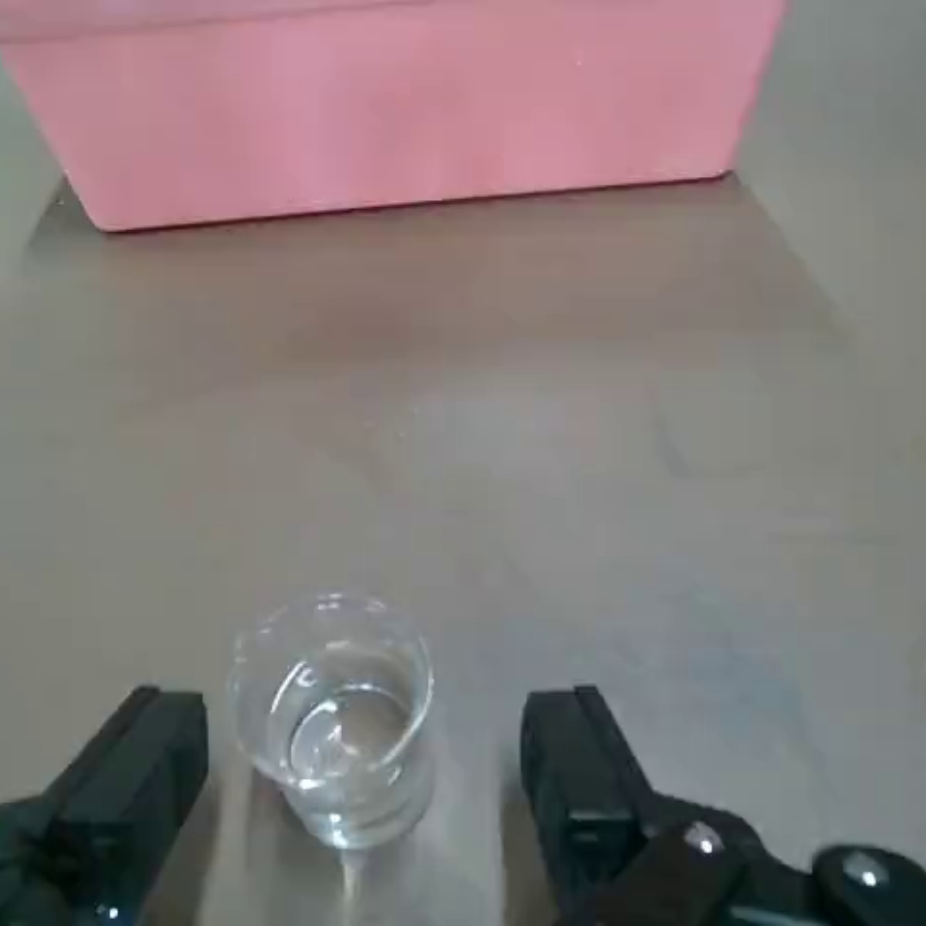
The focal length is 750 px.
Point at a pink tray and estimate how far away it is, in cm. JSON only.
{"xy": [186, 110], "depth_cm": 30.5}
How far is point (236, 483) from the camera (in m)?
0.240
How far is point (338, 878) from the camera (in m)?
0.160
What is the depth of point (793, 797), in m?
0.164
